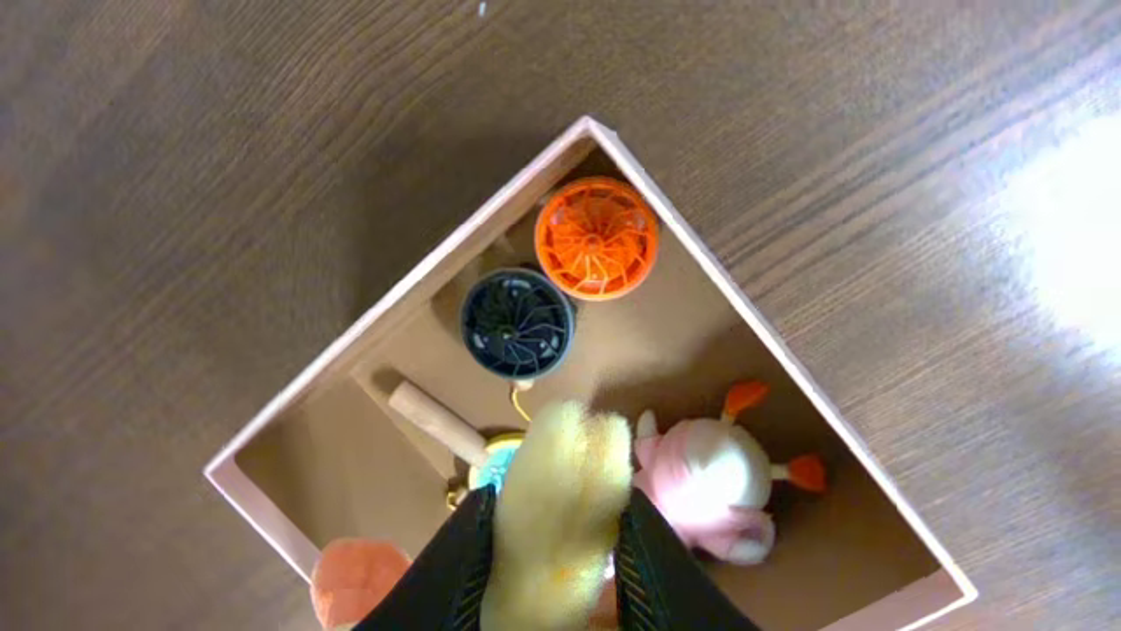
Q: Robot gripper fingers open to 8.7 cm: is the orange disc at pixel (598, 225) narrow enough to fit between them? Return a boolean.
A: true
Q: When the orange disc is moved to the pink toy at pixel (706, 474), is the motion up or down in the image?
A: down
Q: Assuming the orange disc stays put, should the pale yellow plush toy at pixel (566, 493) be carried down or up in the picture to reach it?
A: up
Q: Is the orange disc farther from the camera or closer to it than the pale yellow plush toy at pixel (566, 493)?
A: farther
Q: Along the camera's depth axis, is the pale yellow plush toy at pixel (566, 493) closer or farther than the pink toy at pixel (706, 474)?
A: closer
